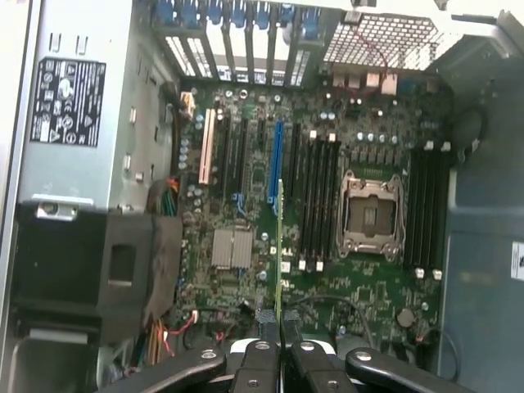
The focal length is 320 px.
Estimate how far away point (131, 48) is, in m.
0.247
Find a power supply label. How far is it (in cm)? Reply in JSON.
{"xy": [70, 85], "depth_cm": 23.6}
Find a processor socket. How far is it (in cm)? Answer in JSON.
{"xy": [370, 227], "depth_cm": 37.5}
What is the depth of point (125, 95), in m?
0.246
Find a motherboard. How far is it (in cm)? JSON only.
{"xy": [341, 147], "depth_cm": 38.2}
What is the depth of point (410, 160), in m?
0.381
